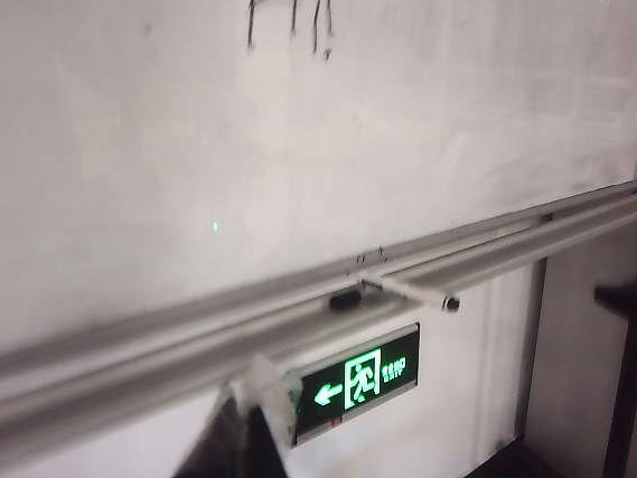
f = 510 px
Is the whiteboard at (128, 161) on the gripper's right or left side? left
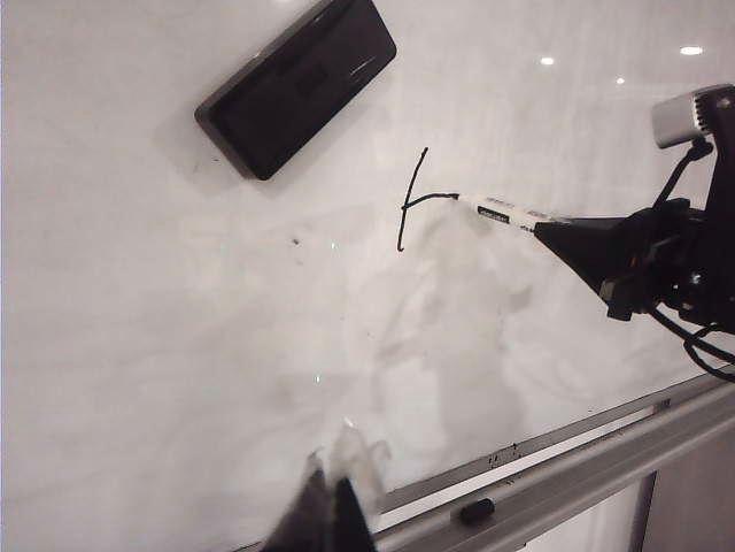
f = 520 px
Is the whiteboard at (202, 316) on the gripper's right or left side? left
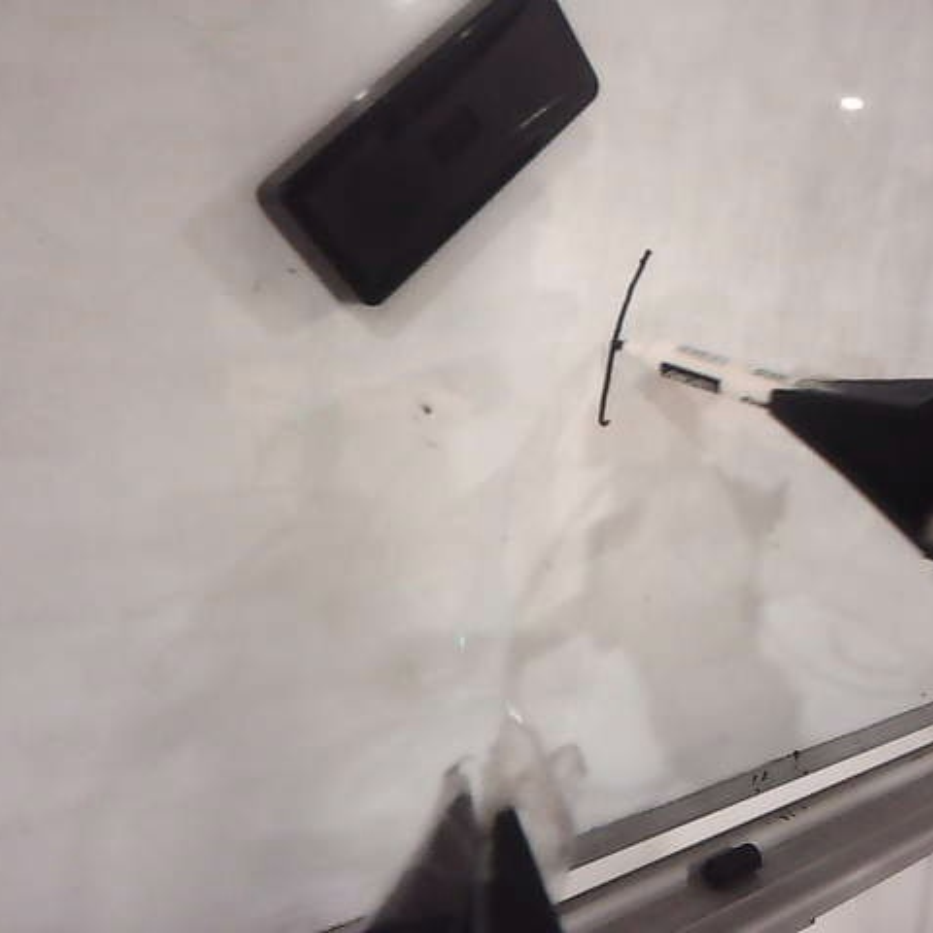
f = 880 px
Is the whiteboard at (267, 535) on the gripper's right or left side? left
